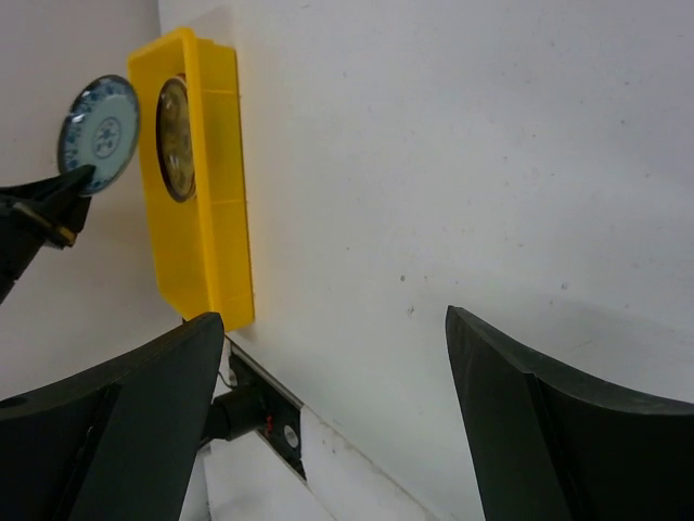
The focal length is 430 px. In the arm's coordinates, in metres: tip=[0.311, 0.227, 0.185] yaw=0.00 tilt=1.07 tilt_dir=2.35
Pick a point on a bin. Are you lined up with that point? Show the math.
Bin: at (211, 233)
Going straight down, the gripper lands at: (555, 261)
Offset right in the picture ≈ -0.379 m
Offset up in the picture ≈ -0.016 m (as if seen from straight overhead; perspective puts the point's pixel above the landing spot)
Picture right, in the arm's axes = (cos(yaw), sin(yaw)) = (cos(0.00), sin(0.00)) = (1.000, 0.000)
Picture up, in the arm's axes = (-sin(yaw), cos(yaw)) = (0.000, 1.000)
Move = offset right * picture right + offset up * picture up = -0.379 * (1.000, 0.000) + (-0.016) * (0.000, 1.000) = (-0.379, -0.016) m
Goal = tip + move = (0.311, 0.227) + (-0.379, -0.016) = (-0.068, 0.211) m
Length of the move = sqrt((-0.379)^2 + (-0.016)^2) = 0.379 m
Lined up (within 0.02 m)? 0.379 >= 0.02, so no
